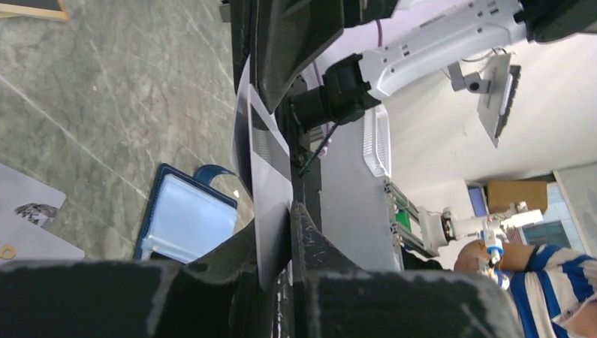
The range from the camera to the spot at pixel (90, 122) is 26.4 centimeters.
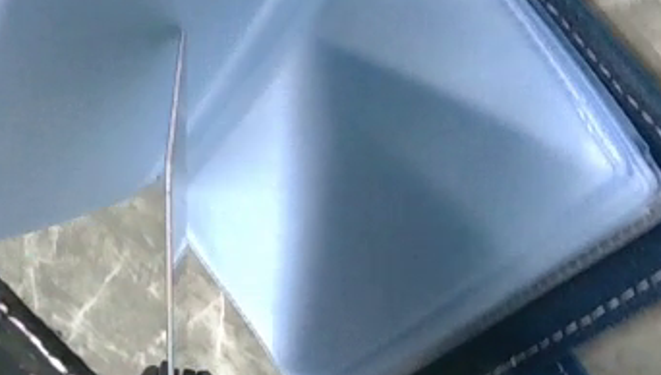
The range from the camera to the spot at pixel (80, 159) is 16.0 centimeters.
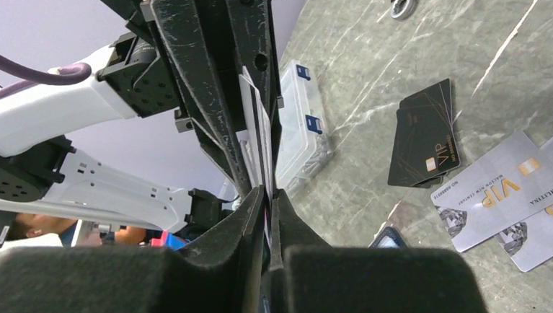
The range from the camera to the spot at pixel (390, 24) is 38.1 centimeters.
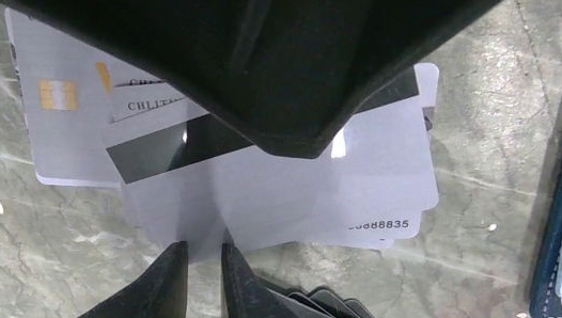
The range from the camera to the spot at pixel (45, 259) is 15.1 centimeters.
